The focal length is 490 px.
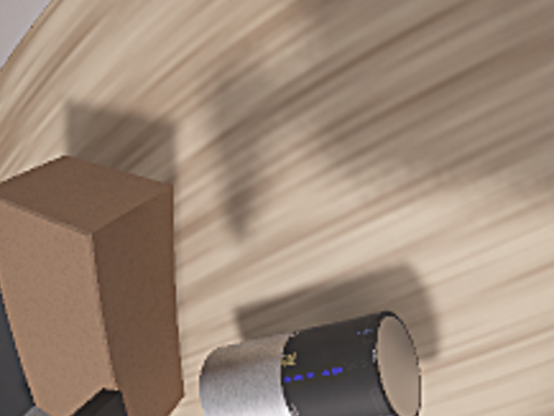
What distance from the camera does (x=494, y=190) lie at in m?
0.117

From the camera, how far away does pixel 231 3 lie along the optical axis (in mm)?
129

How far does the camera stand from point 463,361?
0.451ft

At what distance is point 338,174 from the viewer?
0.437 ft

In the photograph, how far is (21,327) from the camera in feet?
0.516

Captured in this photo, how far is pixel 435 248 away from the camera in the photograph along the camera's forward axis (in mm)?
129

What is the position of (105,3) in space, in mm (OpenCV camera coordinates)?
(-59, -64, 146)

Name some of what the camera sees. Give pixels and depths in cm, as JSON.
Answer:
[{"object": "battery", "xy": [315, 381], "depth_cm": 12.4}, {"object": "box", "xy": [90, 287], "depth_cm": 13.1}]

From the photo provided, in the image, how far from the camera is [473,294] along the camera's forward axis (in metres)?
0.129

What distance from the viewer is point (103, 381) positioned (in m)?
0.146

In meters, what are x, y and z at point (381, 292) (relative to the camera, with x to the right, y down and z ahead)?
(0.030, 0.025, 0.140)
